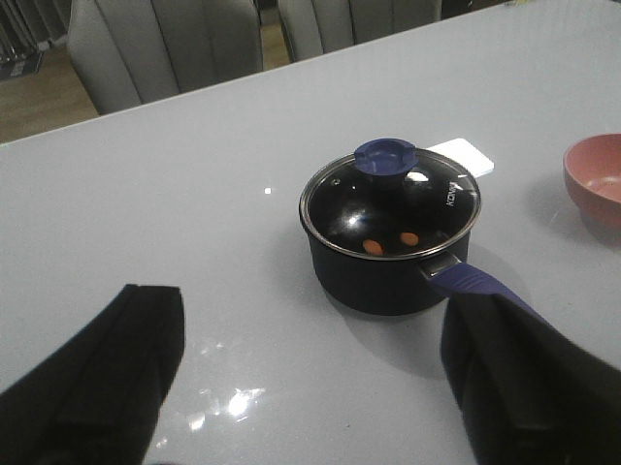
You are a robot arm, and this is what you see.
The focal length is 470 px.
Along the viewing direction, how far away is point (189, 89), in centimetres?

It's 143.3 centimetres away.

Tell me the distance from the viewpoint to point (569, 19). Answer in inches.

Close to 37.5 inches.

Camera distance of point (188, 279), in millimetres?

It's roughly 540 millimetres from the lens.

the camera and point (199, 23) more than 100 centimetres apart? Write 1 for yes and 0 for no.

1

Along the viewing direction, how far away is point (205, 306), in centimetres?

Looks like 50.5 centimetres.

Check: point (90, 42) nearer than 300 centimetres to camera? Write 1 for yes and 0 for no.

1

